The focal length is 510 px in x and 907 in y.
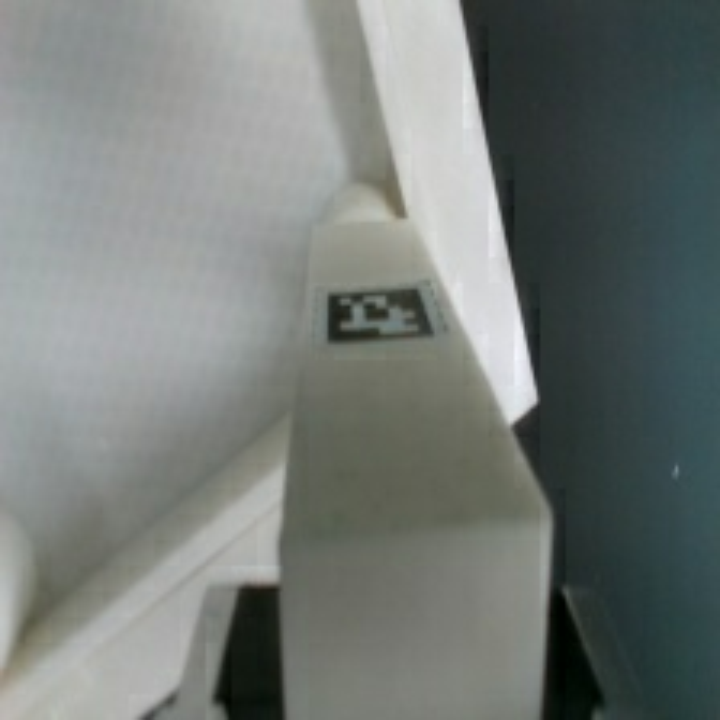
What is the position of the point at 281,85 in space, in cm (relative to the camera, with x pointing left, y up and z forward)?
(2.9, 5.3, 17.8)

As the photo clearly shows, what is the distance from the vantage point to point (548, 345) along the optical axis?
0.204 metres

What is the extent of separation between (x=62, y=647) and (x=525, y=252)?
0.192 meters

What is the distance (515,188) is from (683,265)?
0.233ft

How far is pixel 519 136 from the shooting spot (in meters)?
0.187

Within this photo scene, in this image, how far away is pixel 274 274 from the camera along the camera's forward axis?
19.1 cm

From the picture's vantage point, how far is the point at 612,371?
20.8 centimetres

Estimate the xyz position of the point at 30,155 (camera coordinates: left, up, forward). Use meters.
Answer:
(0.117, 0.039, 0.178)

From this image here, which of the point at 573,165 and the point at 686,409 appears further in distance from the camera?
the point at 686,409

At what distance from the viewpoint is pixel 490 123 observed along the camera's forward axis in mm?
186

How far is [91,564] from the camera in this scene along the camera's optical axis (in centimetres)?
20.9

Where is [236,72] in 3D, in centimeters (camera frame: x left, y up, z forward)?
(4.5, 5.5, 17.7)

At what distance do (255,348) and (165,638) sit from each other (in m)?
0.068

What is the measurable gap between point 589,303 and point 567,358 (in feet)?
0.048

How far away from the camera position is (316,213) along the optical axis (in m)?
0.187

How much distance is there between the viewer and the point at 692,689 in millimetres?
241

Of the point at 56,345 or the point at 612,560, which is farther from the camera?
the point at 612,560

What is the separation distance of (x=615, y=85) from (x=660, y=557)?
120 mm

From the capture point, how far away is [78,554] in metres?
0.208
